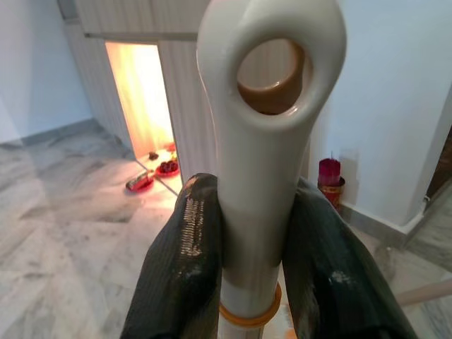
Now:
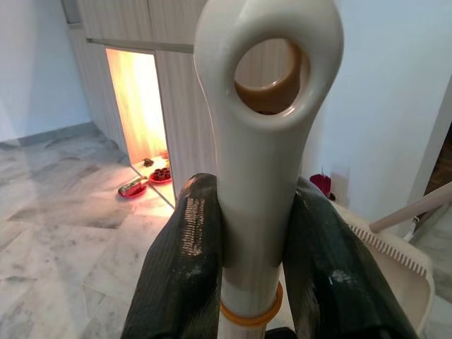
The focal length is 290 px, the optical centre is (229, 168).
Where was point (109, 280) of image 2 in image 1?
[125, 272]
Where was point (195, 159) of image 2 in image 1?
[204, 149]
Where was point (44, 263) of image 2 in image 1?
[60, 259]
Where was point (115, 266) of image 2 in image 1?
[129, 259]
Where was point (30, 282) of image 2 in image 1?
[47, 278]
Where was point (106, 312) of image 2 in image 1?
[125, 303]
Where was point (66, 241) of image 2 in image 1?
[79, 236]
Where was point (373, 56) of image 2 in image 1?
[381, 36]
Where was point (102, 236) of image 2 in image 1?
[113, 231]
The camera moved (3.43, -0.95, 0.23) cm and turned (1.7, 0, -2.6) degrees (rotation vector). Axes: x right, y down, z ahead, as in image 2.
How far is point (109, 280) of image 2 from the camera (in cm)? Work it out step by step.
Match in image 1: (125, 272)
Lens distortion: small
Without the rotation = (125, 272) rotated by (-1.7, 0, 2.6) degrees = (119, 277)
Disparity in x = 119 - 109 = 10 px
Pixels from centre = 119 - 229 = -110 px
Depth = (focal length * move right - pixels from centre * move ahead) / disparity = (290 * 3.43 - (-110) * 0.23) / 10 = (994.7 - (-25.3)) / 10 = 1020 / 10 = 102.0 cm
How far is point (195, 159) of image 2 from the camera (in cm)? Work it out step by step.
Match in image 1: (204, 149)
Lens distortion: small
Without the rotation = (204, 149) rotated by (-1.7, 0, 2.6) degrees = (205, 157)
Disparity in x = 205 - 195 = 10 px
Pixels from centre = 205 - 229 = -24 px
Depth = (focal length * move right - pixels from centre * move ahead) / disparity = (290 * 3.43 - (-24) * 0.23) / 10 = (994.7 - (-5.52)) / 10 = 1000.22 / 10 = 100.0 cm
